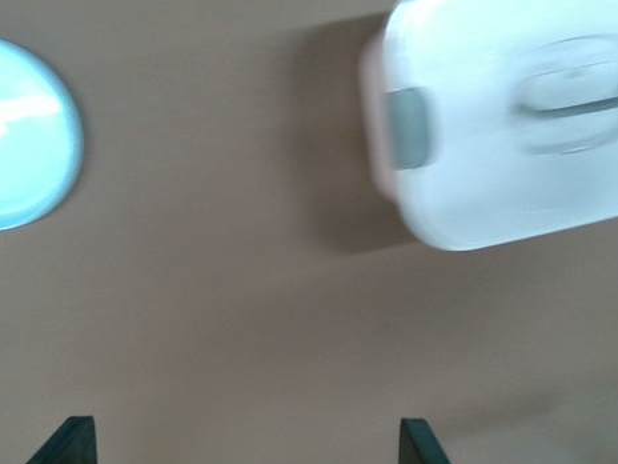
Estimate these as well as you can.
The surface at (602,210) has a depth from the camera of 19.7 in.
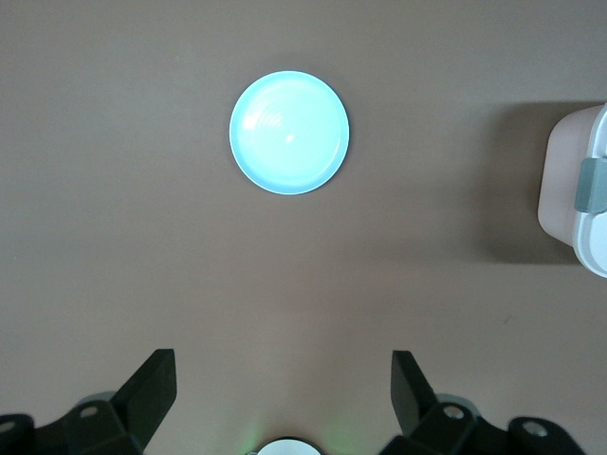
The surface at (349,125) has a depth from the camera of 22.6 in.
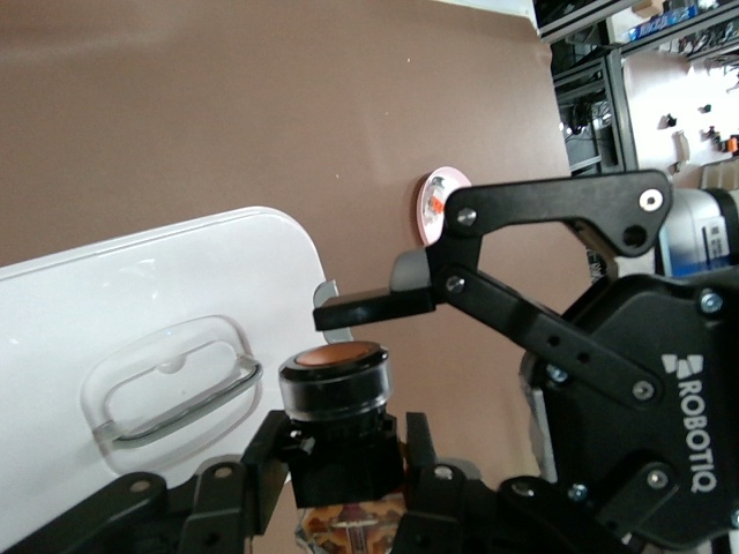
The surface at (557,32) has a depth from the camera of 45.0 in.
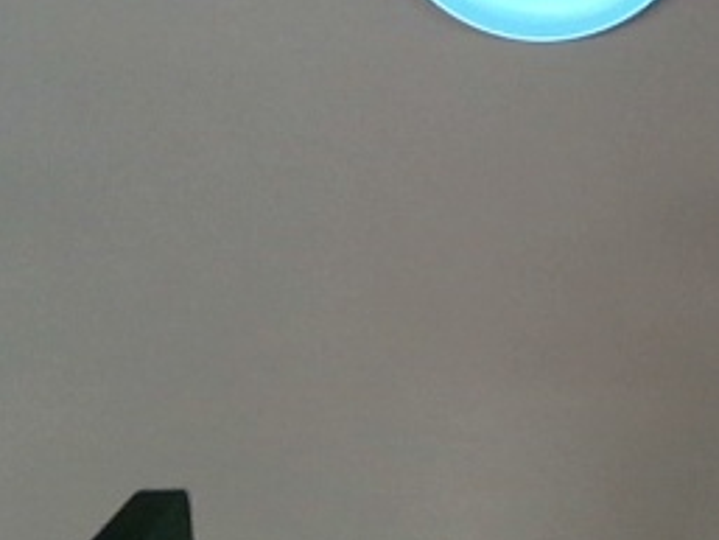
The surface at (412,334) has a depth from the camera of 26.4 in.
